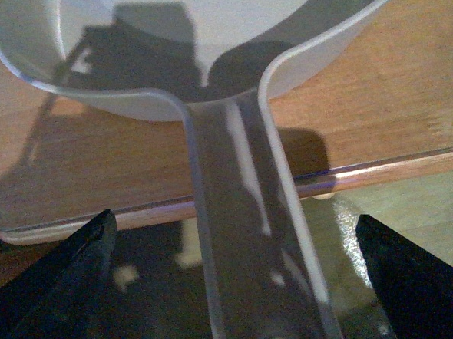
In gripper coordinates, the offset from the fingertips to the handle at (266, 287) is 0.3 inches to the right, 0.2 inches down and 0.8 inches back.
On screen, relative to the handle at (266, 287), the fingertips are higher.
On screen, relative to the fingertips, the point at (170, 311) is lower.
